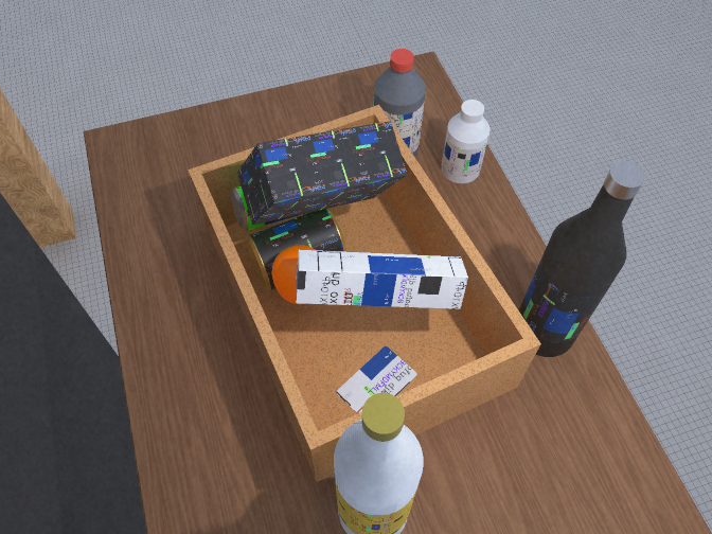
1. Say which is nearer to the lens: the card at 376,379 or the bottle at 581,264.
Pretty sure it's the bottle.
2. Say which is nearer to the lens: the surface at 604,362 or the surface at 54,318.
Pretty sure it's the surface at 604,362.
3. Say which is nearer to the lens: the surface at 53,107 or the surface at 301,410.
Pretty sure it's the surface at 301,410.
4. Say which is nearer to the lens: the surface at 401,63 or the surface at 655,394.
Pretty sure it's the surface at 401,63.
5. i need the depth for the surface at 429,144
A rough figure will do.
Roughly 100 centimeters.
